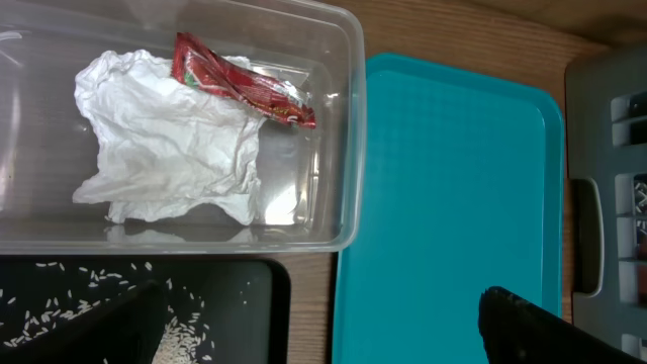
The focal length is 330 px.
Q1. What is the distance between the camera and the spot at (61, 62)?
[a] 28.1 cm
[b] 16.1 cm
A1. a

Q2. Can you tell how far the spot at (187, 102) is from the camera?
[a] 28.3 cm
[b] 51.6 cm
[c] 8.5 cm
[d] 15.5 cm
A2. a

Q3. Does the spot at (103, 200) appear closer to the camera than the spot at (271, 84) in this picture?
[a] No
[b] Yes
A3. b

